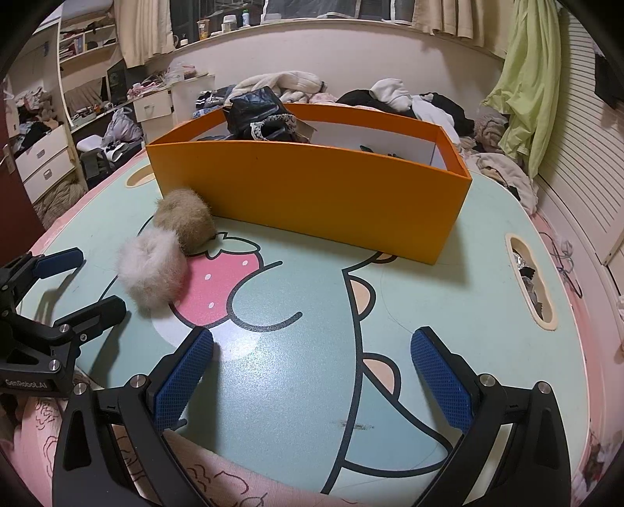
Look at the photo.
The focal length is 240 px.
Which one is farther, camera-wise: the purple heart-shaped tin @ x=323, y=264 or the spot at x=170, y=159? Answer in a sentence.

I can't spot any purple heart-shaped tin.

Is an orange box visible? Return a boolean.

true

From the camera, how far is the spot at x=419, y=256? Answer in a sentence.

In this image, the depth of the spot at x=419, y=256 is roughly 146 millimetres.

